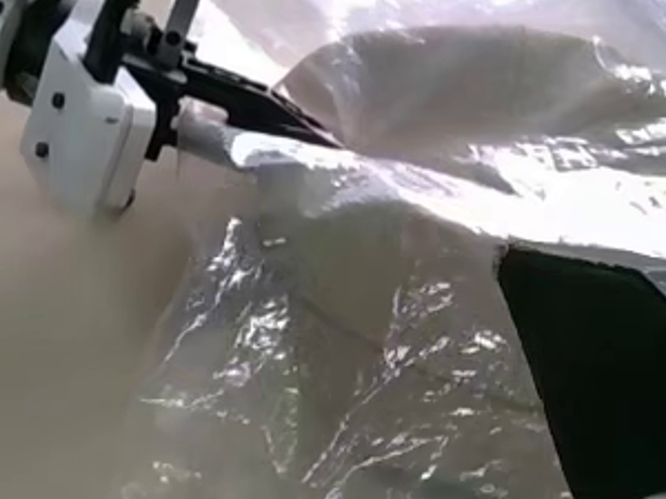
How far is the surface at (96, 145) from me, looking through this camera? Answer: The depth is 27.3 centimeters.
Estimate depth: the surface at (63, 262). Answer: Looks like 33.1 centimeters.
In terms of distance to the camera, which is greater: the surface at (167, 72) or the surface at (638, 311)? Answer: The surface at (167, 72).
